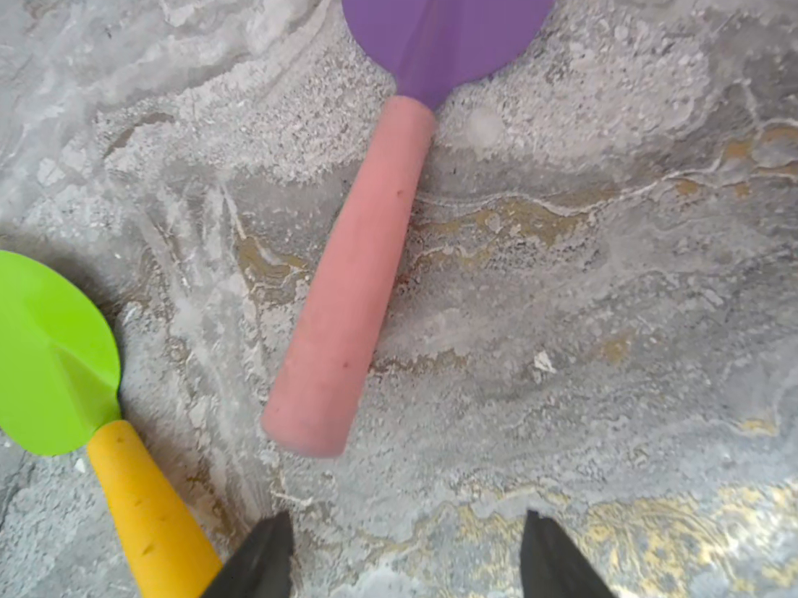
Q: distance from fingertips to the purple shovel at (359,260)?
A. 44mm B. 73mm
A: B
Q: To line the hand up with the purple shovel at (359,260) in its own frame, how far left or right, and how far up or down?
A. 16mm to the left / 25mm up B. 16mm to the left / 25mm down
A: A
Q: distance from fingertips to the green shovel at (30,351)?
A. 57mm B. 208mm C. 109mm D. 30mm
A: B
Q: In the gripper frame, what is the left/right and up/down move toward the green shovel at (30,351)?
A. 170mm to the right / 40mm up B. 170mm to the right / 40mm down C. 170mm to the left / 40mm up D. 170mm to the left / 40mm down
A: D
